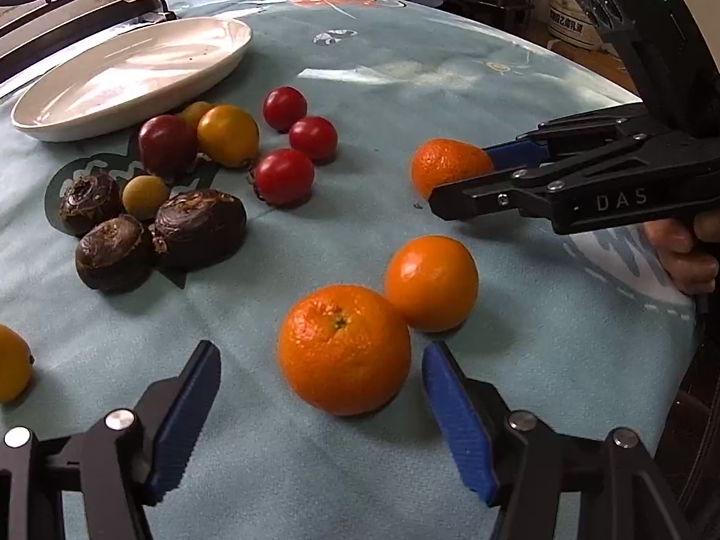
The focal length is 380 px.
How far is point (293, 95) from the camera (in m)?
0.24
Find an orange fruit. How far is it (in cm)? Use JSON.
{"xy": [342, 347], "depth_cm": 11.1}
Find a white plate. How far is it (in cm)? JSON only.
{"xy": [151, 69], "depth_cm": 33.8}
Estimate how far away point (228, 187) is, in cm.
21.6
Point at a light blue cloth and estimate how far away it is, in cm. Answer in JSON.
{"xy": [311, 534], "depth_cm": 9.7}
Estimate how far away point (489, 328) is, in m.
0.14
